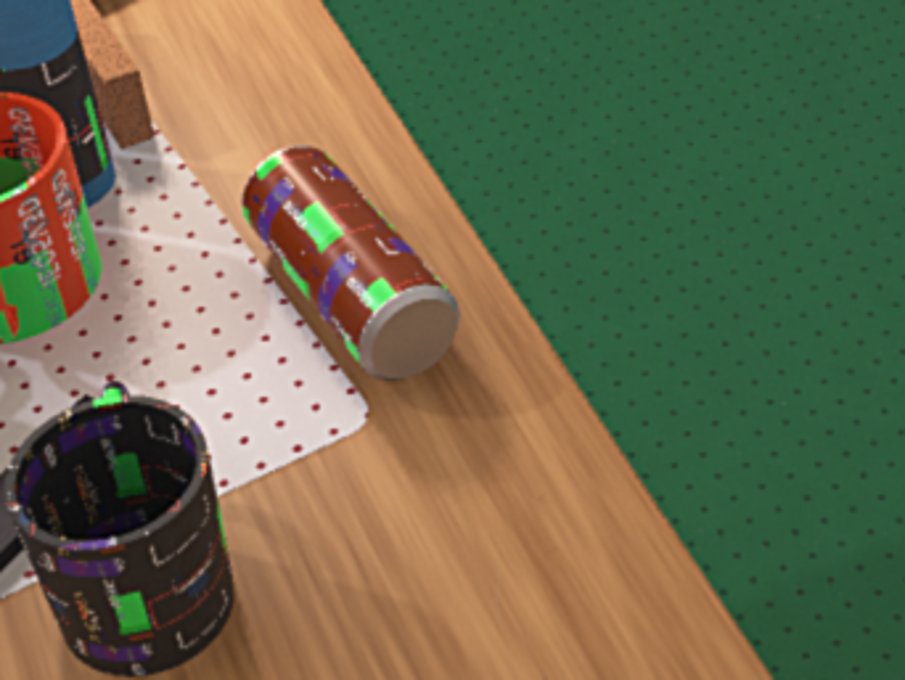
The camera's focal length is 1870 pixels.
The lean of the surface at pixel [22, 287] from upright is 0 deg.
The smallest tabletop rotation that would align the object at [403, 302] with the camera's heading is 25 deg.
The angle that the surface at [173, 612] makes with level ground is 88 deg.
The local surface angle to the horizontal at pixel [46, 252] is 90 deg.
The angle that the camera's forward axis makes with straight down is 46 deg.
